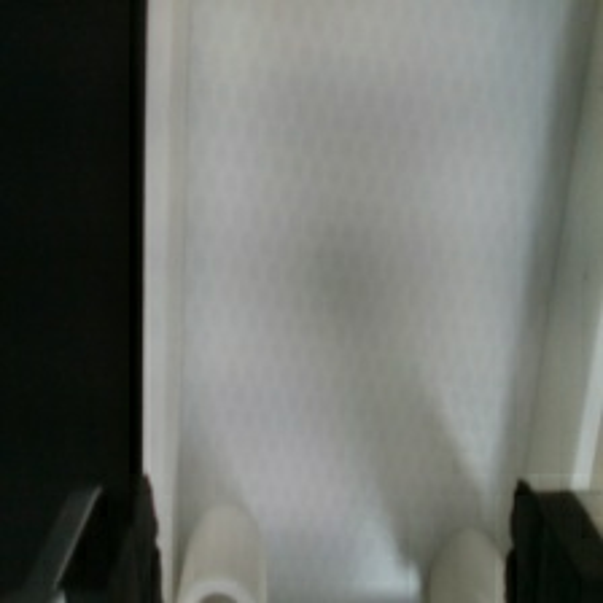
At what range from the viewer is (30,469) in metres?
0.164

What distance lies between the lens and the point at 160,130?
0.139 meters

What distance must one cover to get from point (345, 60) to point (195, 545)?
112mm

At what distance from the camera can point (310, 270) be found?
6.17 inches

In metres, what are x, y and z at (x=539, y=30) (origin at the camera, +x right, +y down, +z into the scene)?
(0.081, -0.052, 0.148)

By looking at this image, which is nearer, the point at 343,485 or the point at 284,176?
the point at 284,176

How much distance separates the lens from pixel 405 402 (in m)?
0.168

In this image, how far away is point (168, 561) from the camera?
0.521 feet

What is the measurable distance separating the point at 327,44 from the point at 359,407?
0.077 metres

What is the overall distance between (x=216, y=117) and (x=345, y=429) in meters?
0.082

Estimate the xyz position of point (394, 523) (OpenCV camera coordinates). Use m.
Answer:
(0.037, 0.053, 0.176)

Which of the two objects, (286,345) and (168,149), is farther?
(286,345)

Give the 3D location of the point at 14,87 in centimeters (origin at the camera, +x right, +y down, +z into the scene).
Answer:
(-9.7, -3.9, 14.2)

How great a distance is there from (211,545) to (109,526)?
82mm

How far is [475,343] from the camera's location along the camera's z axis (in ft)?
0.543

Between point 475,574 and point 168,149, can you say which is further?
point 475,574

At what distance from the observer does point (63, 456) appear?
164mm

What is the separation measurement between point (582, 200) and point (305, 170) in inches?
3.87

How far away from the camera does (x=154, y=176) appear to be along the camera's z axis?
14.0 cm

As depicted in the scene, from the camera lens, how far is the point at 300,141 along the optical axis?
149mm

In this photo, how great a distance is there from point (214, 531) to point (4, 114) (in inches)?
4.28
